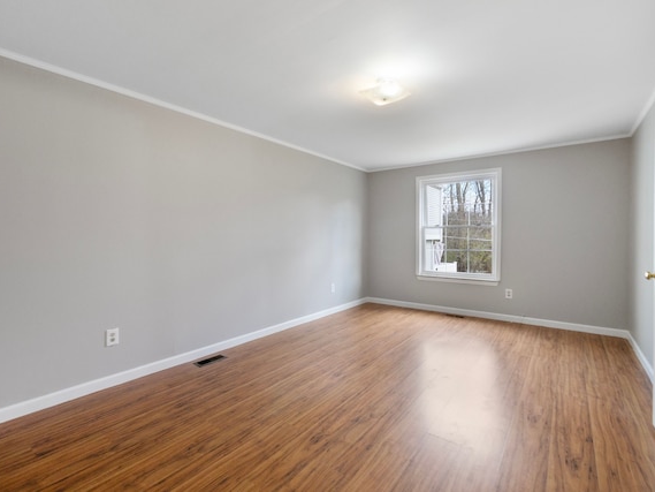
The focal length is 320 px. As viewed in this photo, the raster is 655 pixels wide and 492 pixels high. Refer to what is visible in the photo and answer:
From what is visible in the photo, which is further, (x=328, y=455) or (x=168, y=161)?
(x=168, y=161)

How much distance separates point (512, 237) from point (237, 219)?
11.8ft

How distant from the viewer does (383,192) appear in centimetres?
543

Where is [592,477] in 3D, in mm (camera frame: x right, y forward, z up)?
(1286, 1498, -1122)

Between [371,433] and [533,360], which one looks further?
[533,360]

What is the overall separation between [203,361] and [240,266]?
0.99m

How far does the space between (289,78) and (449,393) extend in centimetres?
263

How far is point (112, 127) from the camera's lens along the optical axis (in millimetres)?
2524

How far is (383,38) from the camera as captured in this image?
186cm

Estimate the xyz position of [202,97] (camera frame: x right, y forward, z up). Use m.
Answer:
(-1.05, 2.71, 1.25)

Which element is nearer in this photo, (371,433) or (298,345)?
(371,433)

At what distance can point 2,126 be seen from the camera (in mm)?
2058

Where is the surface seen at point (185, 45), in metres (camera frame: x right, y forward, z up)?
(-0.87, 1.98, 1.23)

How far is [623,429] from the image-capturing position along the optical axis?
73.6 inches

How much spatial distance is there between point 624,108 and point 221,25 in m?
3.44

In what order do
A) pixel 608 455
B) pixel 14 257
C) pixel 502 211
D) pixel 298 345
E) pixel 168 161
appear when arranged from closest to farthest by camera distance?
pixel 608 455 → pixel 14 257 → pixel 168 161 → pixel 298 345 → pixel 502 211

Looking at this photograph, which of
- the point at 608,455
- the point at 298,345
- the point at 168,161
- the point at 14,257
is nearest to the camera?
the point at 608,455

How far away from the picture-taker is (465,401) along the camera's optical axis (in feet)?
7.31

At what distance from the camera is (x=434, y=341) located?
349 cm

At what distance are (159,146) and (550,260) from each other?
15.1ft

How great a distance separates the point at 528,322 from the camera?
4.15 meters

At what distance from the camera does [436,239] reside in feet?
16.6

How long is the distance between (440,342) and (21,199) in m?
3.75
